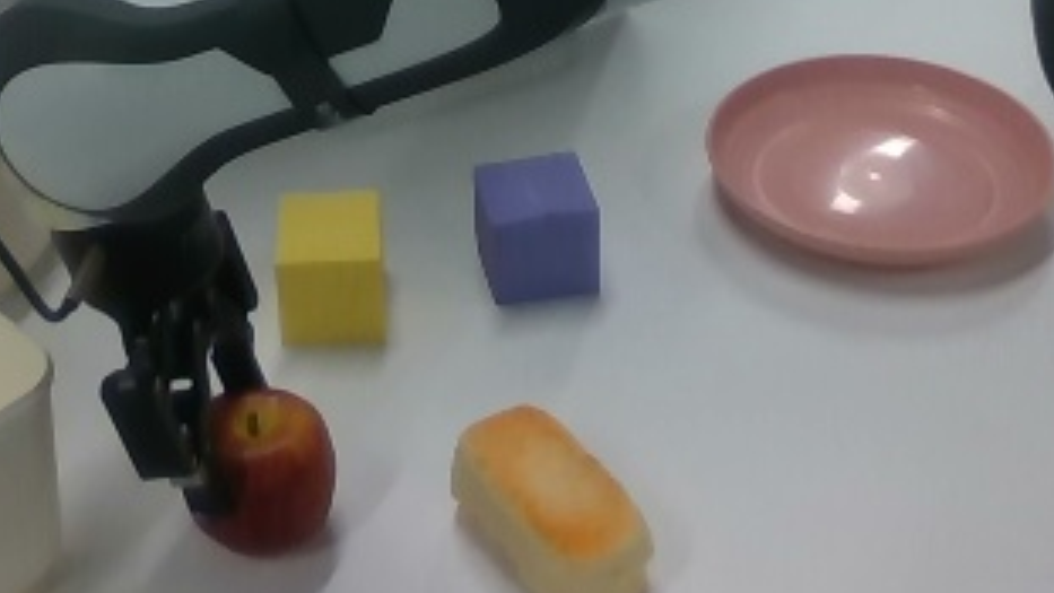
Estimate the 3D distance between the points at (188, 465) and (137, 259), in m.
0.10
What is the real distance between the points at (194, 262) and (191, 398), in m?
0.07
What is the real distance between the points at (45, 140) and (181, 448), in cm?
23.9
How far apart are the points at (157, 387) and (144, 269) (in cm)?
5.4
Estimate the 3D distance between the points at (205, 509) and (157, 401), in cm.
8.6
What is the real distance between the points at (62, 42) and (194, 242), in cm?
21.3
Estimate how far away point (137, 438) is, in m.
0.95
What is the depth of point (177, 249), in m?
0.94
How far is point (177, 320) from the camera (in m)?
0.97
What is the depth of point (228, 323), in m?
1.02
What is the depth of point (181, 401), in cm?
97.4
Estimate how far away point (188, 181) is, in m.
0.78
